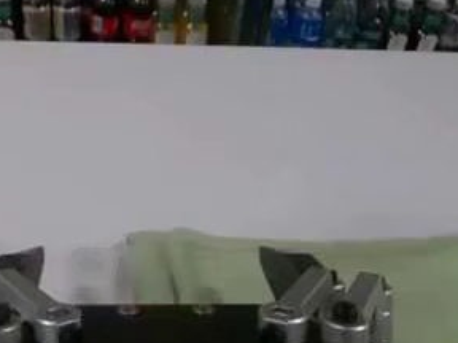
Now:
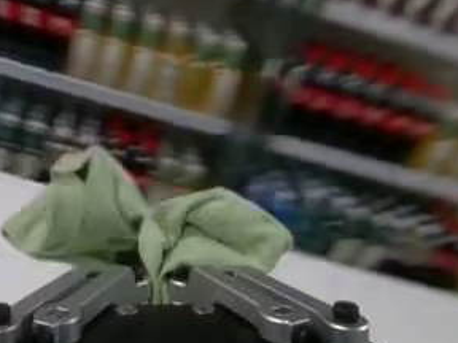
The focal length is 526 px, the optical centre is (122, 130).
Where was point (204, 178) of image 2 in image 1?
[213, 6]
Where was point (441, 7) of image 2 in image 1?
out of view
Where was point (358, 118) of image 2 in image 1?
out of view
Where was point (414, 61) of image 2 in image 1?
out of view
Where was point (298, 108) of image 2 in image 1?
out of view
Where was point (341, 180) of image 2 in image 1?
out of view
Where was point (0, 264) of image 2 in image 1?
out of view
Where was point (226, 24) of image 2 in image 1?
out of view
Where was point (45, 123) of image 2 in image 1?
out of view
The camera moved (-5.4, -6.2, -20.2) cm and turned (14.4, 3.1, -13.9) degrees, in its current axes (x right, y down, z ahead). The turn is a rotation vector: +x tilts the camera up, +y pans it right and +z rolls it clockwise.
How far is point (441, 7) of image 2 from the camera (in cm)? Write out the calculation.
In image 1: out of view, so can't triangulate
Estimated depth ≈ 130.4 cm
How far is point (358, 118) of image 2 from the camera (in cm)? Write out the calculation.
In image 1: out of view, so can't triangulate
Estimated depth ≈ 136.8 cm
